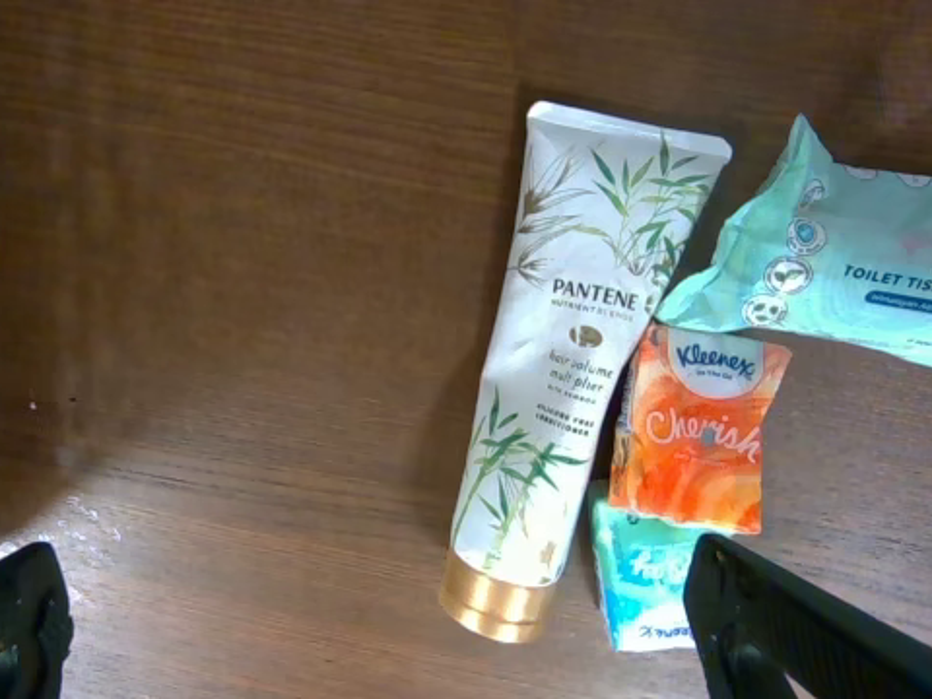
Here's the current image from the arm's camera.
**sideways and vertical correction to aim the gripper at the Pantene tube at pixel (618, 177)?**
right: 3.5 in / up: 1.1 in

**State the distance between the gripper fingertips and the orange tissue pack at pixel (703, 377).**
7.5 in

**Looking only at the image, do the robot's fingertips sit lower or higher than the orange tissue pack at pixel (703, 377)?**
lower

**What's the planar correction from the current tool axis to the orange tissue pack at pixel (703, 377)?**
right: 4.9 in / down: 1.7 in

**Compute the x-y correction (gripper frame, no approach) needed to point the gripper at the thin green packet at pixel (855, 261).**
right: 6.3 in / up: 0.3 in

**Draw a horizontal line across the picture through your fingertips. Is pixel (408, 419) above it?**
yes

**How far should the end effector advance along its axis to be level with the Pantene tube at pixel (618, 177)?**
6.6 in

